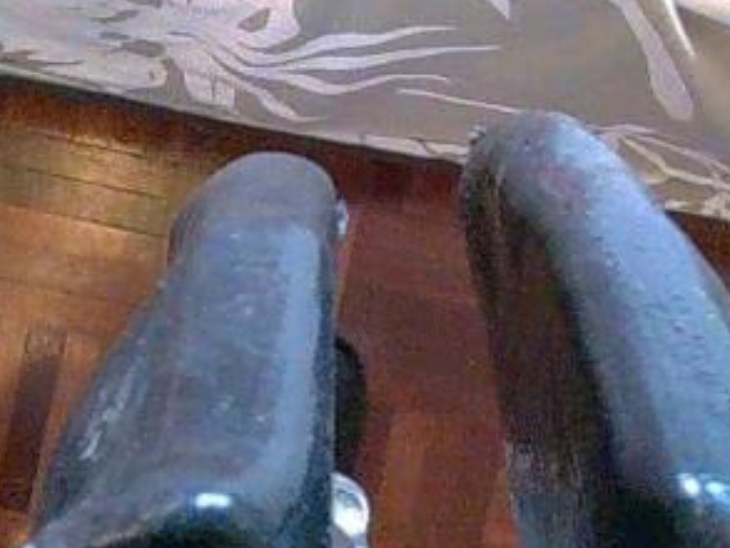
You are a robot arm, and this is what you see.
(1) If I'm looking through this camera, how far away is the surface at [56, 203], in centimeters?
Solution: around 68.5 centimeters
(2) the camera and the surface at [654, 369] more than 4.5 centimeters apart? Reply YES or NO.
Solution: YES
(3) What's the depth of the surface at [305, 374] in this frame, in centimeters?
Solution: around 6.2 centimeters
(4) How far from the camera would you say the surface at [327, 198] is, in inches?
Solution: around 3.3 inches
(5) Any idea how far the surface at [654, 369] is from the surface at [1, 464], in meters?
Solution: around 0.699 meters
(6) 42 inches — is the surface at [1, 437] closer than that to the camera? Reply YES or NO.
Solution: YES
